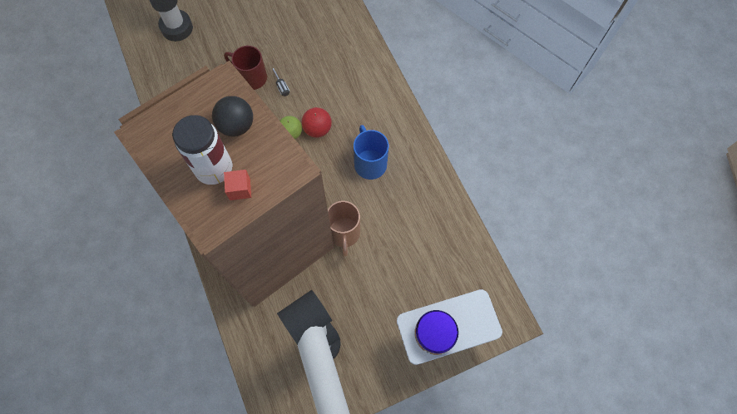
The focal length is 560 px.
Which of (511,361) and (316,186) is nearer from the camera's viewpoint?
(316,186)

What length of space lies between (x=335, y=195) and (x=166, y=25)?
26.06 inches

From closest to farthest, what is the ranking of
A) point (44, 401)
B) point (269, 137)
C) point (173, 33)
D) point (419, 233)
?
point (269, 137) < point (419, 233) < point (173, 33) < point (44, 401)

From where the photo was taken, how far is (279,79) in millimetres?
1482

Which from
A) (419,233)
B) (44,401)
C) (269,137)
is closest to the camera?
(269,137)

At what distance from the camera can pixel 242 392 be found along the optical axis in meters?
1.228

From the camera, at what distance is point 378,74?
4.976ft

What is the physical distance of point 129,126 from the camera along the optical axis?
0.962m

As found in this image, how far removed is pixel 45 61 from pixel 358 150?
1.730 meters

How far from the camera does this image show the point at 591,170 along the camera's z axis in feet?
7.319

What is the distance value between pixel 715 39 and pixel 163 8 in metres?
2.292

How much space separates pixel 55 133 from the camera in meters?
2.267

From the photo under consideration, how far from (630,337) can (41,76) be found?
253.6cm

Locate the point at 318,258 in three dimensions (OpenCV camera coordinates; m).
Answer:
(-0.119, 0.123, 1.329)

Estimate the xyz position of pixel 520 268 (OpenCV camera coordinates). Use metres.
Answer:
(0.563, 0.227, 2.089)

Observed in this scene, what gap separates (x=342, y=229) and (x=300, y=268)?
0.142 metres

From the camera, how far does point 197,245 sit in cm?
88.9

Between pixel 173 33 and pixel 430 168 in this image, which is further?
pixel 173 33

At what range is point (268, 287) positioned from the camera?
1243mm

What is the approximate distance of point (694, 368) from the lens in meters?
1.968

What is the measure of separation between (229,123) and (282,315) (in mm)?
336

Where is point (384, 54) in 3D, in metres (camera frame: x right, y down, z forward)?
(0.044, -0.417, 1.539)

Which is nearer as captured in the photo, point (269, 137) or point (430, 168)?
point (269, 137)
